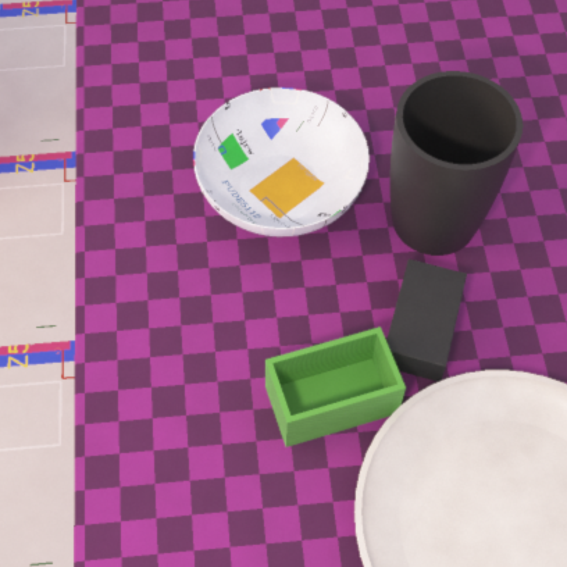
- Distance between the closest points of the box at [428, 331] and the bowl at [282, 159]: 5.8 cm
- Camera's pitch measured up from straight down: 30 deg
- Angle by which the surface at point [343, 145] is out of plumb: 38 deg
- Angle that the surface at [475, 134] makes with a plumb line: 4 deg
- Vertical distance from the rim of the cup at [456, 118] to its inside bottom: 12.1 cm
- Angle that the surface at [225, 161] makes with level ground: 39 deg
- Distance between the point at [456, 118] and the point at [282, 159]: 15.0 cm
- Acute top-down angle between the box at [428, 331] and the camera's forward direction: 15 deg
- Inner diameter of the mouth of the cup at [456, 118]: 7.7 cm
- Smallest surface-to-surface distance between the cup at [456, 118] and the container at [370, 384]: 8.9 cm
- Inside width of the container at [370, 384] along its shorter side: 4.0 cm
